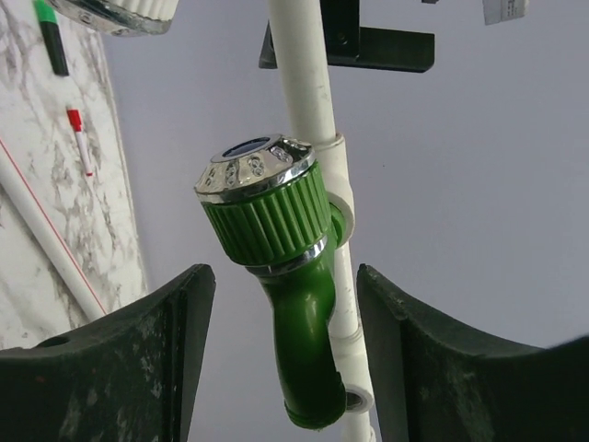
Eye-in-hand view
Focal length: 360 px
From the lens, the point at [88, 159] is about 59.0 cm away.
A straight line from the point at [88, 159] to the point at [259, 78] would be 32.8 cm long.
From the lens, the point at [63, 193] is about 52.5 cm away.
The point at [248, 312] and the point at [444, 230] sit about 40.9 cm from each other.
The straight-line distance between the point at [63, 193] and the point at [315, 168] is 54.7 cm.
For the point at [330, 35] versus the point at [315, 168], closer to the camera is the point at [315, 168].
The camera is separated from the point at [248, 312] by 72.4 cm.
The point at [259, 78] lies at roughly 67.0 cm from the camera.
